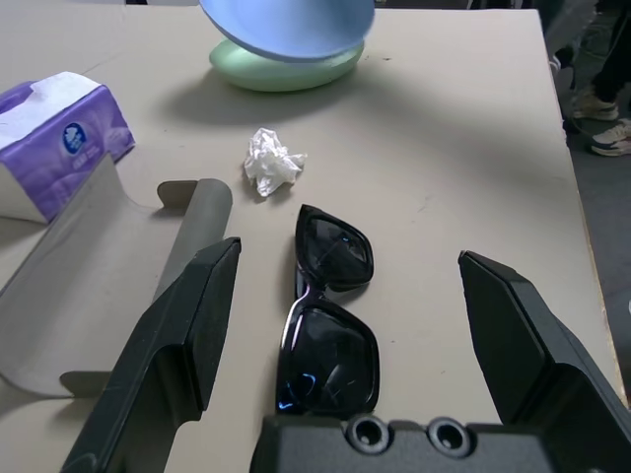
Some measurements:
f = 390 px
The real-world distance between point (15,98) and the light-green plate at pixel (286,70) is approximately 10 inches.
The depth at the light-green plate at pixel (286,70) is 17 inches.
Measured from the camera, point (592,280) is 10 inches away.
